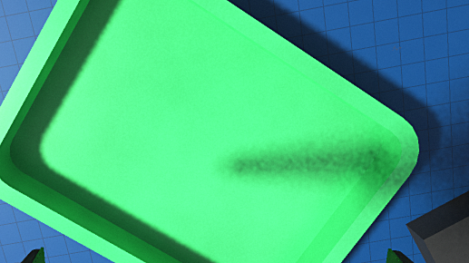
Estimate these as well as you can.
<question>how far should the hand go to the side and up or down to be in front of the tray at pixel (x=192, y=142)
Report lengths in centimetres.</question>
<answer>Left by 0.5 cm, then up by 1.3 cm</answer>
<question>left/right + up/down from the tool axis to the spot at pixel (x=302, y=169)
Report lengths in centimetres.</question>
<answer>Right by 4.2 cm, then up by 0.1 cm</answer>
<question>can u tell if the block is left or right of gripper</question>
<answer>Right</answer>
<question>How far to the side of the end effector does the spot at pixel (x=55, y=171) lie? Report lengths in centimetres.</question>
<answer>Left by 6.3 cm</answer>
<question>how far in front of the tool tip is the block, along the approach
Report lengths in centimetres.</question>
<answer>5.8 cm</answer>
